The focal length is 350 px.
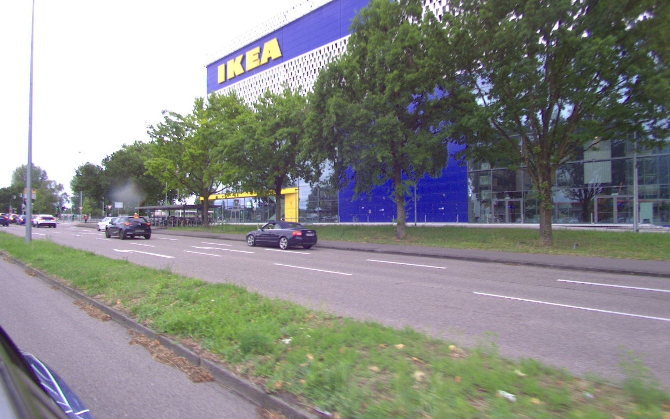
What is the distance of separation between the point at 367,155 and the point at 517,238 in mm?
9860

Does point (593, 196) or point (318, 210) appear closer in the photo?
point (593, 196)

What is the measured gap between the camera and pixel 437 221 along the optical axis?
3730 cm

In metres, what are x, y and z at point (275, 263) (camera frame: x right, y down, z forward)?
(-1.76, 1.75, 11.29)

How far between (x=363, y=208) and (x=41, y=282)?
3733 cm

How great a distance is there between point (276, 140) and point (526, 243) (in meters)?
17.2

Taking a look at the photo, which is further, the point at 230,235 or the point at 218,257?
the point at 230,235

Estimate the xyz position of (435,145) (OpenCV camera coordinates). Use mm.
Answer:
(5845, -3368, 19258)

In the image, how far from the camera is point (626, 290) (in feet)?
25.0

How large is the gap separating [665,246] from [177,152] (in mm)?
36027

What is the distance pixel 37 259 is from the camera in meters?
9.36

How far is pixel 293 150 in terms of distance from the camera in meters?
26.4

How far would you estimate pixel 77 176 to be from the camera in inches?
2075

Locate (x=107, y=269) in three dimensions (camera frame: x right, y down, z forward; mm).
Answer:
(-5320, 1414, 8330)

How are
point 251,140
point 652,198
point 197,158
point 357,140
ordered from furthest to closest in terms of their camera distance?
1. point 197,158
2. point 652,198
3. point 251,140
4. point 357,140

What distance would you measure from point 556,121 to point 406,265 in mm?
13511

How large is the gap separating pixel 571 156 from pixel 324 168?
42.5 ft

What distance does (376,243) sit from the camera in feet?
67.7

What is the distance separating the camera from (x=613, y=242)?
16.9 m

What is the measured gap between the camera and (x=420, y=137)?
66.3ft

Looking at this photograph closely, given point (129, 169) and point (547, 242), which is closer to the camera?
point (547, 242)

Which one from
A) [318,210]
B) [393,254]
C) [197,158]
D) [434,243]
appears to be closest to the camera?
[393,254]

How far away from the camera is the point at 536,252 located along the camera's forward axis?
15041mm
